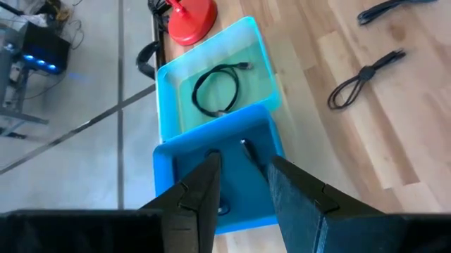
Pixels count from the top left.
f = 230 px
> How far must the arm move sideways so the gripper is aligned with the blue bin at pixel 248,124? Reply in plain English.
I'd say 0.029 meters to the right.
> Determine if the end effector, advanced 0.1 meters along its pointing direction, would still be short of the blue bin at pixel 248,124.
yes
